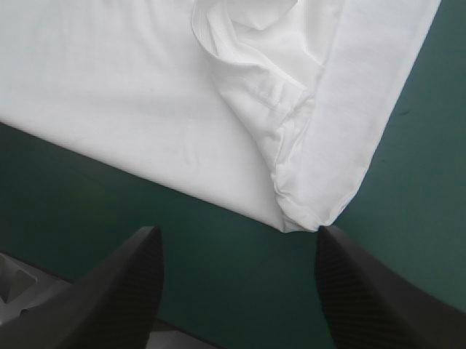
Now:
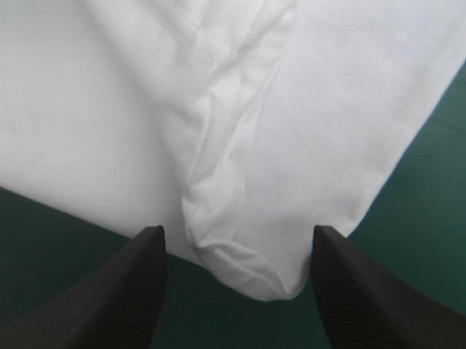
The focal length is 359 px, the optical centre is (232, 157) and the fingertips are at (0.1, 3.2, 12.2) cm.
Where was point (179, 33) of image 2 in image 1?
[270, 105]
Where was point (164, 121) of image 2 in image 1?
[262, 142]
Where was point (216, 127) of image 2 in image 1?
[286, 140]
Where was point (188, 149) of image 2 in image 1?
[274, 149]
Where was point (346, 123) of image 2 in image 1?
[345, 144]
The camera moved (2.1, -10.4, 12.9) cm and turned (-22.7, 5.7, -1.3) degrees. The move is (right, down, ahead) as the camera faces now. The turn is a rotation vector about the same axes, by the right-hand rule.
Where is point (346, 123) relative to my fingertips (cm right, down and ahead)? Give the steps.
Match in image 1: (345, 144)
Lens distortion: small
Corrected for the turn = (345, 144) rotated by (22.7, -5.7, 1.3) degrees = (317, -4)
Parallax in y = -4 - 123 = -127 px
Pixels from centre = -4 - 157 = -161 px
Depth = (focal length * move down - pixels from centre * move ahead) / parallax = (359 * (-10.4) - (-161) * 12.9) / (-127) = (-3733.6 - (-2076.9)) / (-127) = -1656.7 / (-127) = 13.0 cm
Right of the camera = (x - centre x) * depth / focal length = (346 - 232) * 13.0 / 359 = 4.1 cm
Down from the camera = (y - centre y) * depth / focal length = (123 - 157) * 13.0 / 359 = -1.2 cm
From the fingertips = (right, down, depth) - fingertips = (4.1, -1.2, 13.0) - (0.1, 3.2, 12.2) = (4.0, -4.4, 0.8) cm
Between the fingers? no
